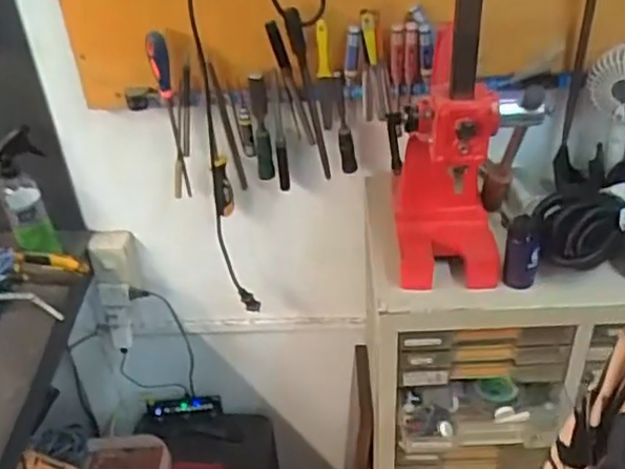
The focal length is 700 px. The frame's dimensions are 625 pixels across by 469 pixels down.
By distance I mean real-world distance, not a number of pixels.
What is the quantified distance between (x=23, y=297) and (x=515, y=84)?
83.7 cm

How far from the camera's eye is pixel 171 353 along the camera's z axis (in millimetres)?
1470

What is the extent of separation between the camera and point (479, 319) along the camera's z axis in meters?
0.929

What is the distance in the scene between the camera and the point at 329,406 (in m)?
1.601

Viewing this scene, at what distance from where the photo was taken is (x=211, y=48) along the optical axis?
949mm

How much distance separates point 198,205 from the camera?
121.2cm

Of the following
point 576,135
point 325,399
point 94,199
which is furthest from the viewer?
point 325,399

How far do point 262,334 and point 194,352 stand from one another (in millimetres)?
154

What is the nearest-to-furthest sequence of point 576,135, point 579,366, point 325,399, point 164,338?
point 579,366, point 576,135, point 164,338, point 325,399

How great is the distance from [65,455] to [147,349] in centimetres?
25.6

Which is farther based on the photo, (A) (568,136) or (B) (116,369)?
(B) (116,369)

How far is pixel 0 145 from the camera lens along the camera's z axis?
1.123 m

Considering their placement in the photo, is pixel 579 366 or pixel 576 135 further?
pixel 576 135

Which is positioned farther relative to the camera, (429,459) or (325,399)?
(325,399)

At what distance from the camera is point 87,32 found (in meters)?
1.015

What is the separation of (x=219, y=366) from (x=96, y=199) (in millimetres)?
483

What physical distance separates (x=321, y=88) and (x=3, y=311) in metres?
0.616

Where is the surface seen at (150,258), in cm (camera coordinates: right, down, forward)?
(-30.9, 4.5, 132.3)

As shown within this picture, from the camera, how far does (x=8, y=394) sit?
1.002m

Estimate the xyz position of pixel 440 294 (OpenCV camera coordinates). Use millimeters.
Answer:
(171, 81, 940)

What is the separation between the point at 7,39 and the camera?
104.3 cm

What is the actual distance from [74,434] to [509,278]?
0.900 meters

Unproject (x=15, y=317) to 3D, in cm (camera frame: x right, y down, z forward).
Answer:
(-47.3, 13.1, 109.5)
